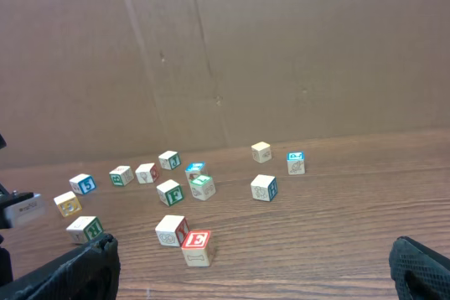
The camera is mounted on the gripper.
(1) Distance of the pale wooden cube located at column 173, row 226 from the lens? A rough figure will do.
Solution: 36 cm
(2) In order to align with the pale wooden cube located at column 173, row 226, should the arm translate left or right?
Solution: left
(3) please estimate depth for the green-faced cube located at column 168, row 188
A rough figure will do.
Solution: 46 cm
(4) Checking alignment with the green-faced cube located at column 168, row 188: does the arm go left or right?
Solution: left
